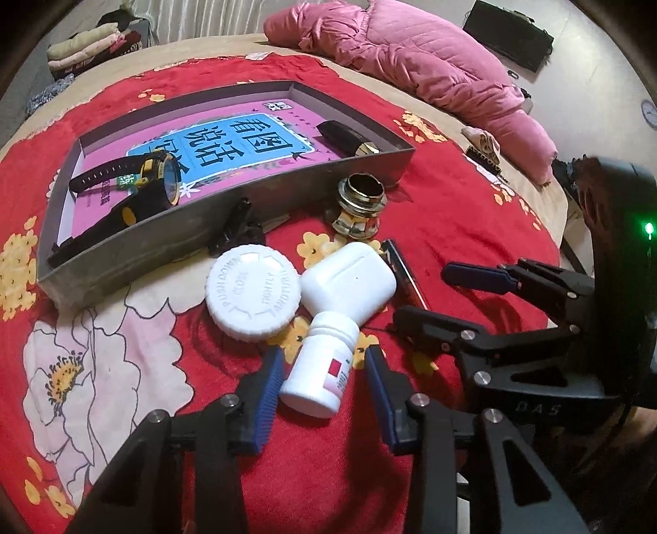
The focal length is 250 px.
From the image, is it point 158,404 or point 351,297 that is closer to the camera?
point 158,404

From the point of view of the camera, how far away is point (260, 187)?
0.13m

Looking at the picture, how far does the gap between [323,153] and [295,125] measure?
0.226ft

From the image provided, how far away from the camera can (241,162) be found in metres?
0.18

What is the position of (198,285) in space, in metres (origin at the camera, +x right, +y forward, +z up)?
(-0.071, 0.128, 0.001)

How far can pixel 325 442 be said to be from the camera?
0.10m

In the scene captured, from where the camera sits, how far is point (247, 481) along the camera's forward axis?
8.5cm

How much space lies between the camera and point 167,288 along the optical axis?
0.12 meters

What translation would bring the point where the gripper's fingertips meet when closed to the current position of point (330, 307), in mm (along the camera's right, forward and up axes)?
(2, 1, 24)

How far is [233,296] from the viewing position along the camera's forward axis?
116 mm

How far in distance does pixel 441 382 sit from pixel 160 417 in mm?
141

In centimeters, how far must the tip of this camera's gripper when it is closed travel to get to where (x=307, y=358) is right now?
2.4

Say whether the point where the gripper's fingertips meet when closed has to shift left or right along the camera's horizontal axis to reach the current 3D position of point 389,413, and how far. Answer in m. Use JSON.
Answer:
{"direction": "right", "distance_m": 0.021}

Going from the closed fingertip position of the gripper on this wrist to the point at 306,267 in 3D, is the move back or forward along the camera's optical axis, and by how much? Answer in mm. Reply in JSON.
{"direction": "forward", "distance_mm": 23}

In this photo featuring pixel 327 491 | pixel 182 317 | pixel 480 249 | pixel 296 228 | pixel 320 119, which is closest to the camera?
pixel 327 491

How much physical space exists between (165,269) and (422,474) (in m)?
0.15

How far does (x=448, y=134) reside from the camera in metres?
0.40

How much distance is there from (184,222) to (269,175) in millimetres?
54

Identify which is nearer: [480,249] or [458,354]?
[458,354]

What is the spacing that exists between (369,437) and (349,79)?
713 millimetres

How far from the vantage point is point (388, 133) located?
21.5cm

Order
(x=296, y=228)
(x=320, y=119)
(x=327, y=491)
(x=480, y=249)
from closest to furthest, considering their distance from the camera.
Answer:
(x=327, y=491) < (x=296, y=228) < (x=480, y=249) < (x=320, y=119)

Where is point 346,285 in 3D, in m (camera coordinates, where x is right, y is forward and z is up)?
(0.011, 0.139, 0.001)

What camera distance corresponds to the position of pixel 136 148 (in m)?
0.18

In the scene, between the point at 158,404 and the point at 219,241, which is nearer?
the point at 158,404

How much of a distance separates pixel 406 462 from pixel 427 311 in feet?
0.27

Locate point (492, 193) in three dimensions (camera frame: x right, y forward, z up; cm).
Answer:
(23.9, 28.5, 13.5)
